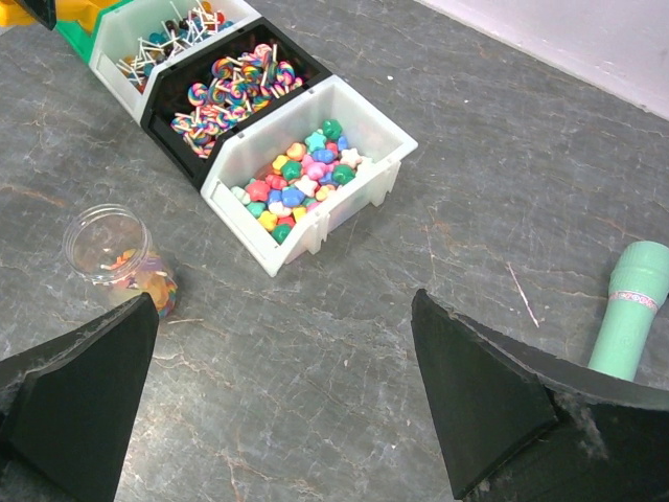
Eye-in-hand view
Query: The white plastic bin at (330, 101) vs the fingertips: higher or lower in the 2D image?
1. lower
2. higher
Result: 2
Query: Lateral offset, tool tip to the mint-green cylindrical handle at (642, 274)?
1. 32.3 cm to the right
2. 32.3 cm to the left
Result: 1
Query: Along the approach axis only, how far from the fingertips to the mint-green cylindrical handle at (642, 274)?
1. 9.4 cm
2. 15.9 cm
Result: 2
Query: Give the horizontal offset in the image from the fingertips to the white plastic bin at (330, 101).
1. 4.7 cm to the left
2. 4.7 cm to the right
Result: 2
